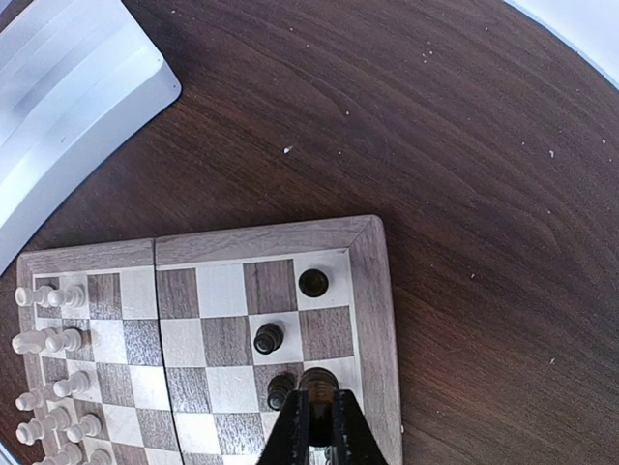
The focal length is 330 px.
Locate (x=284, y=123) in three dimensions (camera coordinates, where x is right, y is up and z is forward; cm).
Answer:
(-2.2, 7.8, 23.2)

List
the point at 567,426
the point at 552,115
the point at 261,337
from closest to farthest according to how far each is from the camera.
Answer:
the point at 261,337 < the point at 567,426 < the point at 552,115

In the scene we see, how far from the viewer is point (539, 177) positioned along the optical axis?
0.225 m

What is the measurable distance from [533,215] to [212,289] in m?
0.241

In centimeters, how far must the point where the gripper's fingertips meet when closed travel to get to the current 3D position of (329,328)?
9.3

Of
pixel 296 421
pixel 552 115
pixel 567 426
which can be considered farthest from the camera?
pixel 552 115

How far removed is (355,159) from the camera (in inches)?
8.93

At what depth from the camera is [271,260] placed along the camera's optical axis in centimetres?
19.1

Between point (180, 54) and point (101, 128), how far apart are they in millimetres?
99

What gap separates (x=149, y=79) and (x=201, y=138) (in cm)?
6.0

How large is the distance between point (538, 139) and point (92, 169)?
0.376 meters

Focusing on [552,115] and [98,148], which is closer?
[98,148]

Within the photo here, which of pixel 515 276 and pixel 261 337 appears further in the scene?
pixel 515 276

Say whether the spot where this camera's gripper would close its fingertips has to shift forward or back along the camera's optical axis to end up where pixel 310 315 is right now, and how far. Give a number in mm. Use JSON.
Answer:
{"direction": "forward", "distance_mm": 94}

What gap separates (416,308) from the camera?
21.0cm

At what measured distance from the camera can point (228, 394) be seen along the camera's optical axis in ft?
0.583

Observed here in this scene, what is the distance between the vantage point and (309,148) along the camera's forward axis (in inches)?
8.99

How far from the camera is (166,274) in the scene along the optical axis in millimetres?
189

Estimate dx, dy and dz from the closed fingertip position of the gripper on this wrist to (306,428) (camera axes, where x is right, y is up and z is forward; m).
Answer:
(-0.004, 0.004, -0.018)

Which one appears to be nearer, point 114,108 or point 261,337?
point 261,337

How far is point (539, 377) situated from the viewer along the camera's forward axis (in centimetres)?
19.9

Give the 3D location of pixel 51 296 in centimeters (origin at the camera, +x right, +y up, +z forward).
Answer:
(-18.0, -4.6, 17.2)

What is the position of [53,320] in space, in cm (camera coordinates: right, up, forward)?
(-19.4, -6.7, 18.4)

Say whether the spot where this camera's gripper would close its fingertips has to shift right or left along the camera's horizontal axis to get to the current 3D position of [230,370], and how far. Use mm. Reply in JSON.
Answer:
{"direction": "left", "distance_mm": 52}

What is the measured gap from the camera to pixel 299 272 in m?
0.190

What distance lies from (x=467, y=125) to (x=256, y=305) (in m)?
0.205

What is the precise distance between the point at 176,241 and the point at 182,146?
8.1 cm
